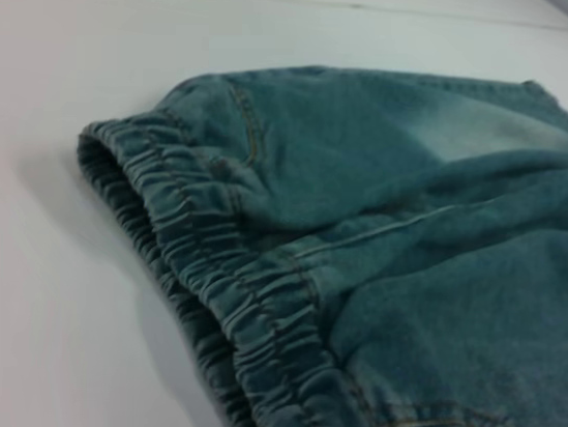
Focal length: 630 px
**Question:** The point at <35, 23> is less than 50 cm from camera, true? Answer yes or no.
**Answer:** Yes

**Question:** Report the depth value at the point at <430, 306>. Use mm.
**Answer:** 280 mm from the camera.

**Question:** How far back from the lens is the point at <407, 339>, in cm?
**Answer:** Roughly 25.9 cm from the viewpoint.

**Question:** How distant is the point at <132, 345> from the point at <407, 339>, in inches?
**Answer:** The distance is about 4.3 in.

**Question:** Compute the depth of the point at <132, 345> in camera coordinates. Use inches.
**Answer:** Depth: 9.3 in.

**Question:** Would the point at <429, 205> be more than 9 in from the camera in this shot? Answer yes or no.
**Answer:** Yes

